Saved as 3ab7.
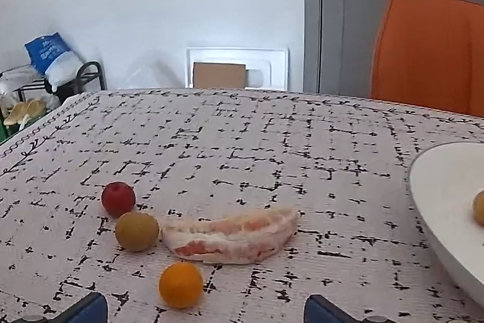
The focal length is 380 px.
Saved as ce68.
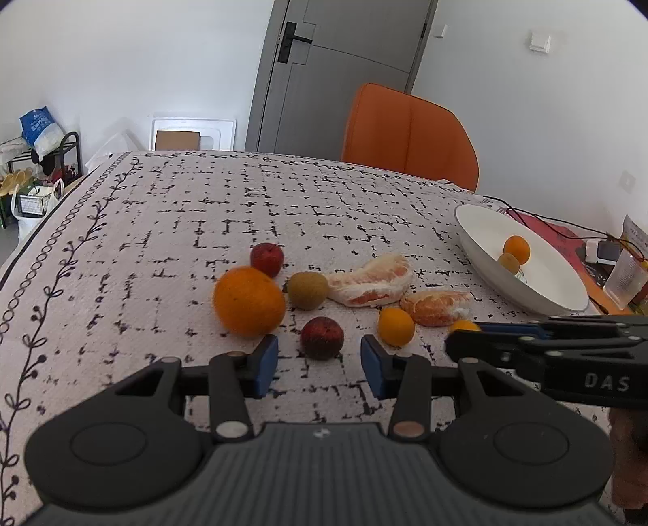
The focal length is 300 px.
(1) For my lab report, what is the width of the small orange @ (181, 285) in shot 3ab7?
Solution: 24 millimetres
